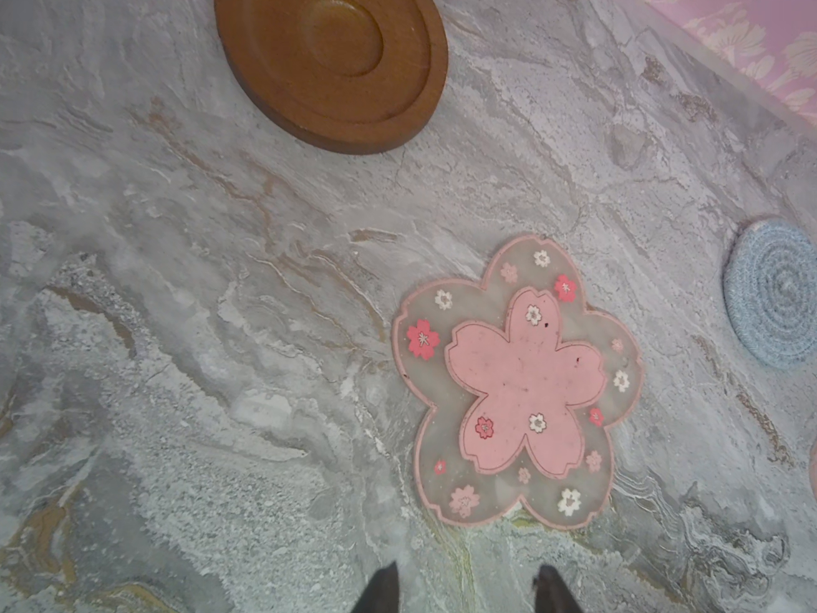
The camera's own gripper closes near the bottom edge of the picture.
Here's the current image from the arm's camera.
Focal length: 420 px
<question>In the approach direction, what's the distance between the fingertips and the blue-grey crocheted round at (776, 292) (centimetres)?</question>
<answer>The blue-grey crocheted round at (776, 292) is 22.7 cm ahead.</answer>
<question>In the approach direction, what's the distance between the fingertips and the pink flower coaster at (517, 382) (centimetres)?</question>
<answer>The pink flower coaster at (517, 382) is 13.9 cm ahead.</answer>
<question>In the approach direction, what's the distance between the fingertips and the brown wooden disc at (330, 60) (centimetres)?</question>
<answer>The brown wooden disc at (330, 60) is 18.6 cm ahead.</answer>
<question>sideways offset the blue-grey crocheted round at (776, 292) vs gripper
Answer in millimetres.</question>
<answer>My estimate is 230 mm to the right.</answer>
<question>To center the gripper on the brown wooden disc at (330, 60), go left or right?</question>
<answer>From what I can see, left.</answer>
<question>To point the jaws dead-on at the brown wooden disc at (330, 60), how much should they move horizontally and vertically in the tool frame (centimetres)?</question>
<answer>The alignment correction needed for the brown wooden disc at (330, 60) in the tool frame is 6.5 cm to the left and 11.4 cm up.</answer>
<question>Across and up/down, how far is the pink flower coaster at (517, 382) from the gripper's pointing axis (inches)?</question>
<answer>The alignment correction needed for the pink flower coaster at (517, 382) in the gripper frame is 1.2 in to the right and 1.3 in down.</answer>
